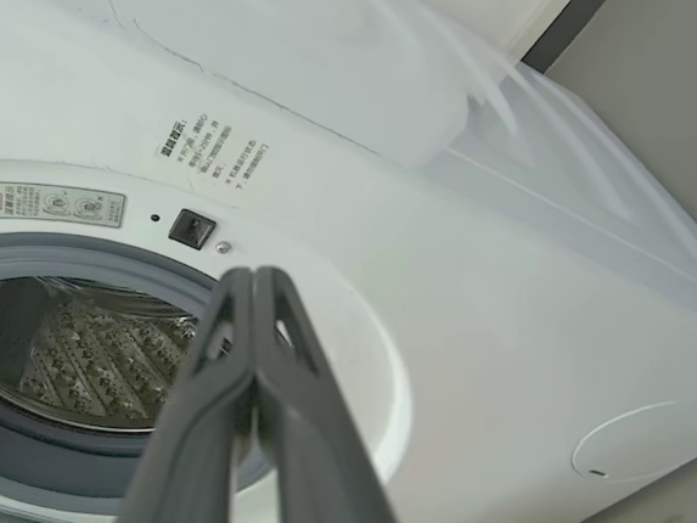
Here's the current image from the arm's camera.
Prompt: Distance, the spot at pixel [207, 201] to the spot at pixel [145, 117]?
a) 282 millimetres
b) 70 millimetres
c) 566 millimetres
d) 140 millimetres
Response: b

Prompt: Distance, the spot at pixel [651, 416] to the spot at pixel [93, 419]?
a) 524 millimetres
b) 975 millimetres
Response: a

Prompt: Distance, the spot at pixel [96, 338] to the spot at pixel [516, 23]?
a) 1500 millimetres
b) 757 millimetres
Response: b

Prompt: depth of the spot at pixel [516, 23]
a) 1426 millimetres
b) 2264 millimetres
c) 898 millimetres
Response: c

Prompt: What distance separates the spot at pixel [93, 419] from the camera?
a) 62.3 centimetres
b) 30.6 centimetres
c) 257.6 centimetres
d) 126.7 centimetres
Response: a

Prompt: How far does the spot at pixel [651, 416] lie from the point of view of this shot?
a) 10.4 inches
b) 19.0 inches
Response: b

